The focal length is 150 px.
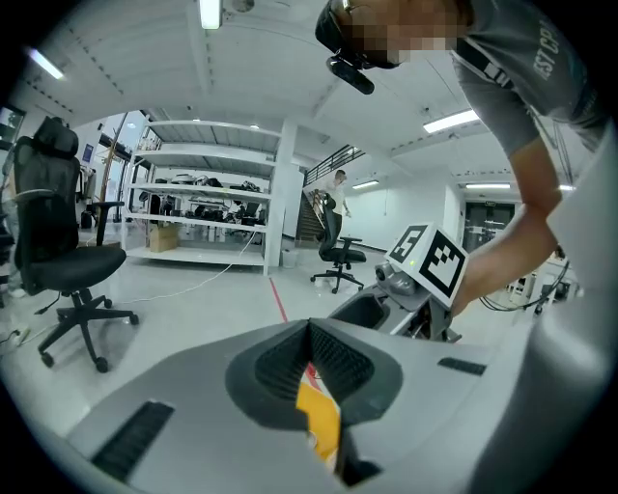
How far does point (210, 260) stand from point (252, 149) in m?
1.866

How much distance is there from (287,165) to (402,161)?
3.313m

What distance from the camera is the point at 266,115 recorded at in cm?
213.7

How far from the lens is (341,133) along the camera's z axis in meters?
2.573

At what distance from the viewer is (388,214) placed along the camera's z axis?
4563mm

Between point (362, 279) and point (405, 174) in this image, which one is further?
point (405, 174)

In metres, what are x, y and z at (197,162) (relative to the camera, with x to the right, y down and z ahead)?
(-1.556, -1.162, 1.561)

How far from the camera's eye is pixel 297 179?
449.4 cm

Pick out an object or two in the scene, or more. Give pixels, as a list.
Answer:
- yellow bin [320, 423]

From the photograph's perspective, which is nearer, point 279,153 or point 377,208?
point 279,153

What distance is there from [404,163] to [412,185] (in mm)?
768

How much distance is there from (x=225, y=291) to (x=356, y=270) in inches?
90.25

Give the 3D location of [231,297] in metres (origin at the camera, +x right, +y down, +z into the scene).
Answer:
(-0.723, 0.485, 1.213)

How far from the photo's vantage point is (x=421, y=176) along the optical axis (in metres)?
3.425

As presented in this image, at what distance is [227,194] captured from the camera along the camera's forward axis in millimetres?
1662

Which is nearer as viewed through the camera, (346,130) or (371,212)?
(346,130)

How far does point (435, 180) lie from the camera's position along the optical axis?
10.017ft

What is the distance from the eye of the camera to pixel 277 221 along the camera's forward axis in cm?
229.4
